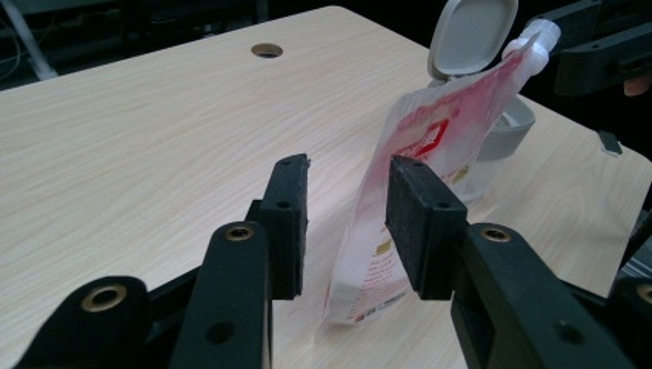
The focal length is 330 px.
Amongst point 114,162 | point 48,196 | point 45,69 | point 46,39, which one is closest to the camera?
point 48,196

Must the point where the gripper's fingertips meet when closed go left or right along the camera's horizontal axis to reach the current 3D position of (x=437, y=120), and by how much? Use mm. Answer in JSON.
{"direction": "right", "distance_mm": 30}

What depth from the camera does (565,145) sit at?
0.45 m

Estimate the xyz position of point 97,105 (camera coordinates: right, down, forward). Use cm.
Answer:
(-26.8, -9.3, 38.9)

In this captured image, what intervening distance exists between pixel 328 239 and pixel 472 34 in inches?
8.90

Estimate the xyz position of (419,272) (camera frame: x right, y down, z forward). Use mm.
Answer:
(24, 22, 85)

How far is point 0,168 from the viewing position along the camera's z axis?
31.2 centimetres

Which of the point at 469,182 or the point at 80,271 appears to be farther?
the point at 469,182

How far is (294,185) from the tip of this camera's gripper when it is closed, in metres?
0.03

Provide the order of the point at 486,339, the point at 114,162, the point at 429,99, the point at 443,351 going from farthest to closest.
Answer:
the point at 114,162 > the point at 443,351 > the point at 429,99 > the point at 486,339

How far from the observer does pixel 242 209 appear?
0.31 metres

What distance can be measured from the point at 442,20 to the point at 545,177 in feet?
0.79

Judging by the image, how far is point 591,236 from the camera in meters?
0.34

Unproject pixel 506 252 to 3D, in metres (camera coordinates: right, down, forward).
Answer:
(0.037, 0.014, 0.068)

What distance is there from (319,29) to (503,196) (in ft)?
1.39

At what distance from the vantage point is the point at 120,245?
275mm

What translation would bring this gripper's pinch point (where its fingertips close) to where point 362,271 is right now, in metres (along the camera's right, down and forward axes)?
(0.009, 0.043, 0.063)

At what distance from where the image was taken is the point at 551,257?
1.051 feet

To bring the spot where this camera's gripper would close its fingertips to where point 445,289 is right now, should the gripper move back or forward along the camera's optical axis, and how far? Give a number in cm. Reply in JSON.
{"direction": "back", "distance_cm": 2.6}

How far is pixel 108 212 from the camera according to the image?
294 millimetres

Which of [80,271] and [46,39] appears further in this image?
[46,39]

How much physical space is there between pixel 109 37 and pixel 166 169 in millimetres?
1715

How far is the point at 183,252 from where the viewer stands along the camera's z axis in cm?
27.7

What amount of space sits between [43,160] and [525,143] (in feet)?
1.81

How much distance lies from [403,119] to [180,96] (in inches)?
15.12

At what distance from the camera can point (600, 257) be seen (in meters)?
0.33

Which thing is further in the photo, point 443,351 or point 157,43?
point 157,43
